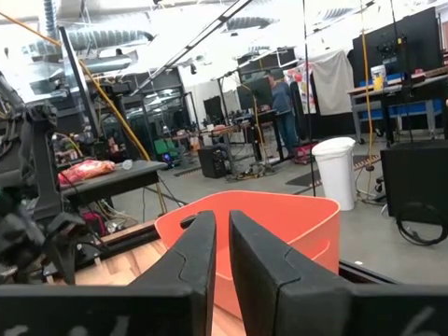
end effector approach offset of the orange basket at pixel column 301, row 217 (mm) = 314
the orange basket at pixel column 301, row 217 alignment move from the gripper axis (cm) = 15.0 to the right and 17.8 down
